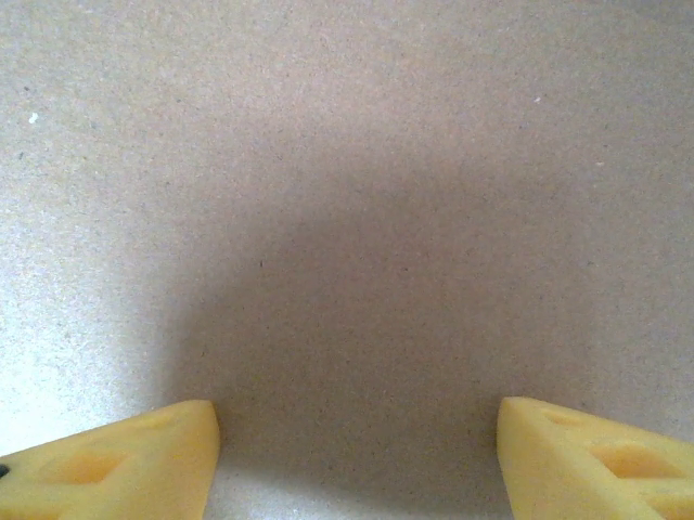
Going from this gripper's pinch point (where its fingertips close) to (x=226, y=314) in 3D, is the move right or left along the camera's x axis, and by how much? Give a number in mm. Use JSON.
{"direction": "left", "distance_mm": 29}

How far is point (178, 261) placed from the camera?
3.71 inches

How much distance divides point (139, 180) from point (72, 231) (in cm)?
1.9

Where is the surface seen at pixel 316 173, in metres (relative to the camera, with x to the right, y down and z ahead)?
(-0.007, -0.020, 0.093)

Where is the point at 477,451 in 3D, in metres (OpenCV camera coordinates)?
(0.029, 0.042, 0.095)

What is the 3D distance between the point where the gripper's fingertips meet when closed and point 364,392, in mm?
7

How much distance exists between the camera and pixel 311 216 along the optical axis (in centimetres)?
9.4

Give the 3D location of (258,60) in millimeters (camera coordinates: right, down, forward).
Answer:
(-19, -45, 93)

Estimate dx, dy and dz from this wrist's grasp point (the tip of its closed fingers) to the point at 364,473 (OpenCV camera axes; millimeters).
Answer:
(2, 12, 2)

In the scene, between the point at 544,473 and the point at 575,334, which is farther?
the point at 575,334

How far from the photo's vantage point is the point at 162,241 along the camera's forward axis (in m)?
0.094

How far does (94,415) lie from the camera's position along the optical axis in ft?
0.313

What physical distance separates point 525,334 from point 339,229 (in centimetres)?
4.7

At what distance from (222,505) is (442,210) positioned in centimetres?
8.2

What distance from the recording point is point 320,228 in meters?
0.094

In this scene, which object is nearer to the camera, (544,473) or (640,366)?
(544,473)

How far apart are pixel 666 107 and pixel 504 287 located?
0.172 feet

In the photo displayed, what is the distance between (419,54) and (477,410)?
79 millimetres

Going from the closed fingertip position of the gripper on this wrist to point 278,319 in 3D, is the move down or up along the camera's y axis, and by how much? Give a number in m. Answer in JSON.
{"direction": "up", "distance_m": 0.022}

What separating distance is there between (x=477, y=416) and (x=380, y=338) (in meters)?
0.028

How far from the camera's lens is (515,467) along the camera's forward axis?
0.275 ft

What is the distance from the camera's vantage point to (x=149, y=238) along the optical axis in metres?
0.094

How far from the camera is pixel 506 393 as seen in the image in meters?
0.094

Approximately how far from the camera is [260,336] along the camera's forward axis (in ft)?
0.310

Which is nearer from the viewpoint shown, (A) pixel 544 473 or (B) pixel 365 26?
(A) pixel 544 473
